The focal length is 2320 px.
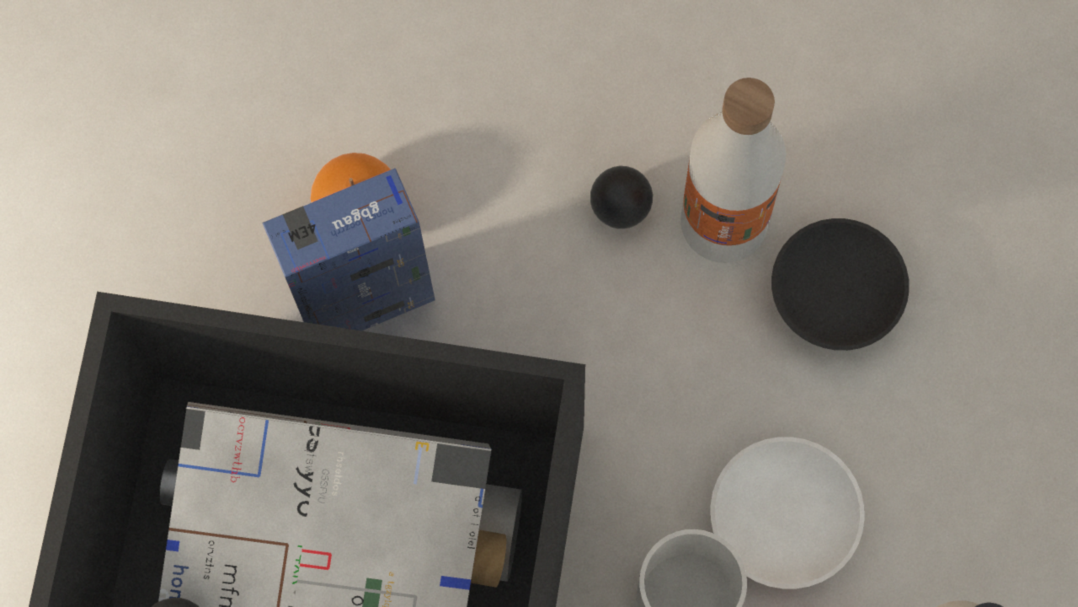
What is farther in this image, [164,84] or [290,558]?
[164,84]

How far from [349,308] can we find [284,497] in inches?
6.53

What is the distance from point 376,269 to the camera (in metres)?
1.464

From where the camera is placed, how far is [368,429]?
1.412 meters

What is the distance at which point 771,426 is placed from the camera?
155.4 cm

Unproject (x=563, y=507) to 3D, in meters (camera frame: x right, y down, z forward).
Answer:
(0.015, 0.121, 1.380)

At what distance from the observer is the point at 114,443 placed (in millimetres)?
1464

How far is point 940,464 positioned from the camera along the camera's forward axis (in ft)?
5.070

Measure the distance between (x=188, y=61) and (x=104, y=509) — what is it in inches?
13.58

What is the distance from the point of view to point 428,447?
4.614ft

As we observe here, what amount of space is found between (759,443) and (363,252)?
300mm

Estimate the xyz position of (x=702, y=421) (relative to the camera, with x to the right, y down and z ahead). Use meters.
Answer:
(0.110, 0.079, 1.555)

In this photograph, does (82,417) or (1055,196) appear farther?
(1055,196)

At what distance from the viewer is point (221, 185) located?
160.5 centimetres

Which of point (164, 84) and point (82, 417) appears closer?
point (82, 417)

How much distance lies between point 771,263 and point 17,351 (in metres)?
0.516

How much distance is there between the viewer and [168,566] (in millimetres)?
1397
